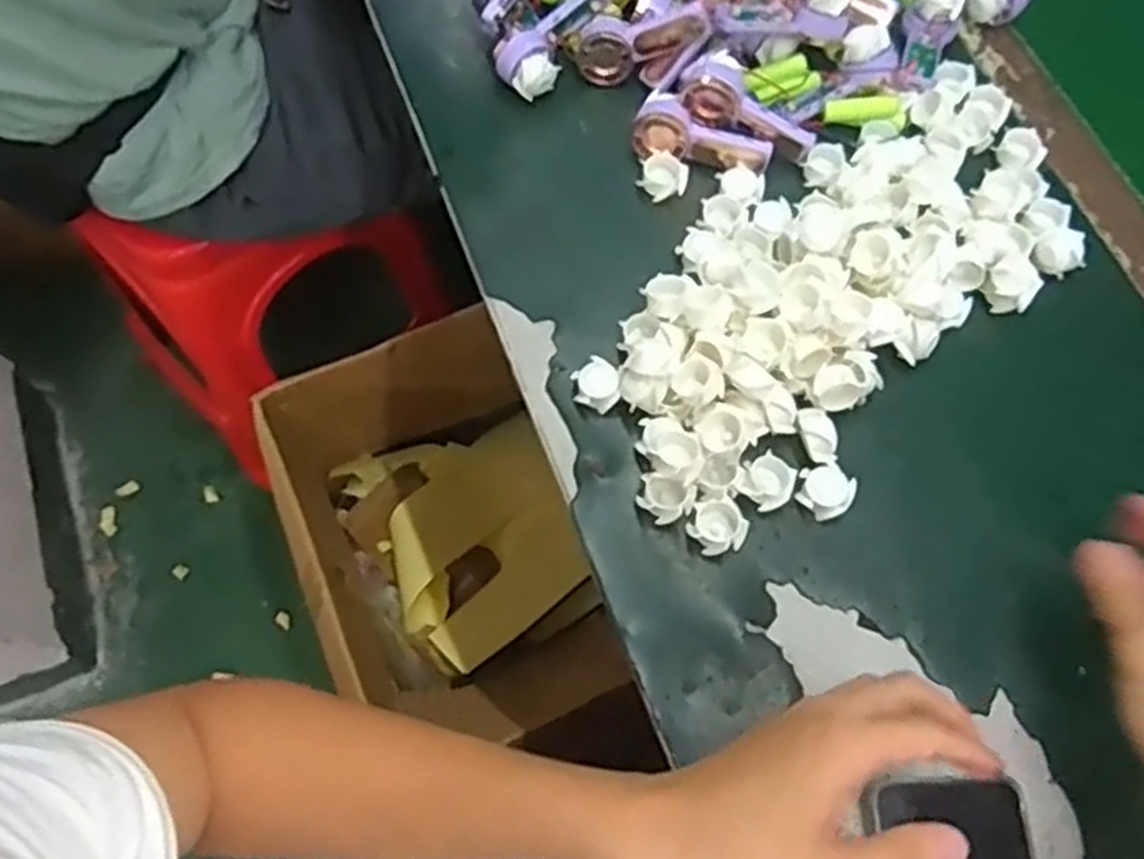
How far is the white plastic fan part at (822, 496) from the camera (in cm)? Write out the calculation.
Endpoints: (796, 492), (857, 492)
Actual size ≈ 3.5 cm
Size in pixels = 857 − 796 = 61 px
Focal length ≈ 890 px
Distance from the camera = focal length × actual size / size in pixels = 890 × 3.5 / 61 = 51.1 cm
